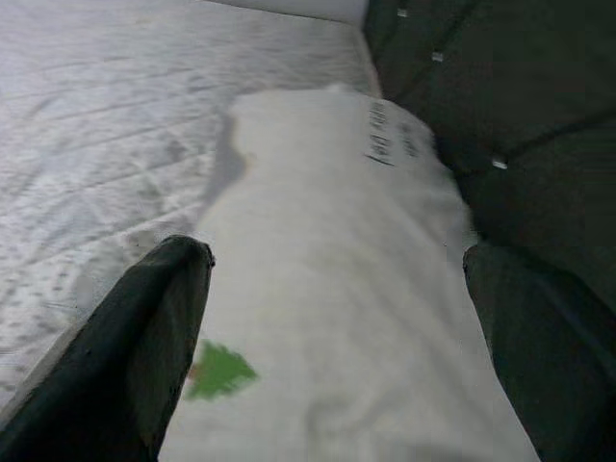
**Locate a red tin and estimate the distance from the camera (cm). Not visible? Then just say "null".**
null

**depth from camera for the surface at (455,210)
No need to be exact.**
41 centimeters

